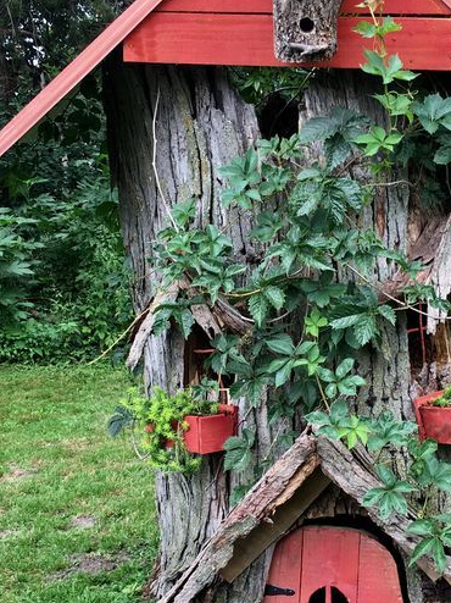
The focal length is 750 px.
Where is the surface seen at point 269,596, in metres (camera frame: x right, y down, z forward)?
(0.16, 1.11, 2.74)

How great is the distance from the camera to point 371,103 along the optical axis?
270 centimetres

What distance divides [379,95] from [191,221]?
0.83 meters

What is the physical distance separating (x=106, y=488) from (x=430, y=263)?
3904mm

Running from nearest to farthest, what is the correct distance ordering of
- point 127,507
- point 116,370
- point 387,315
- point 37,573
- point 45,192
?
point 387,315, point 37,573, point 127,507, point 116,370, point 45,192

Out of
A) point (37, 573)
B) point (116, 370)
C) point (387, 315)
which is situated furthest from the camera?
point (116, 370)

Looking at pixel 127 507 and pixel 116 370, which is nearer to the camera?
pixel 127 507

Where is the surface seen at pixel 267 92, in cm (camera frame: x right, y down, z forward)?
(18, -82, 313)

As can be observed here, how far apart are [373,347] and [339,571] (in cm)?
84

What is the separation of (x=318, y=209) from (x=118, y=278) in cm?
124

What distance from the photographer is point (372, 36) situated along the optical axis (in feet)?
7.98

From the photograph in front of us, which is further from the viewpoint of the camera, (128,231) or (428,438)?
(128,231)

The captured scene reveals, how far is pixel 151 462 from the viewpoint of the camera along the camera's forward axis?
289 cm

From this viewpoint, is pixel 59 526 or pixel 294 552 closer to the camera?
pixel 294 552

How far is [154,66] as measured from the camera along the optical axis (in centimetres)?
291

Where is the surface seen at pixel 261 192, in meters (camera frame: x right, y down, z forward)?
(0.12, -0.35, 2.50)

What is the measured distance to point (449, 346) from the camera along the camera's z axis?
282cm

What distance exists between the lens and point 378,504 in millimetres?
2319

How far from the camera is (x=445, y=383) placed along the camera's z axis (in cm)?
277

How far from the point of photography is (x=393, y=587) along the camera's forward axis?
2.63m

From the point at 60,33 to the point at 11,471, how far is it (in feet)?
39.5

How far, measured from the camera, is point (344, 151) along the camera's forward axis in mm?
2557

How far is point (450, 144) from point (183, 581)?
1955 millimetres
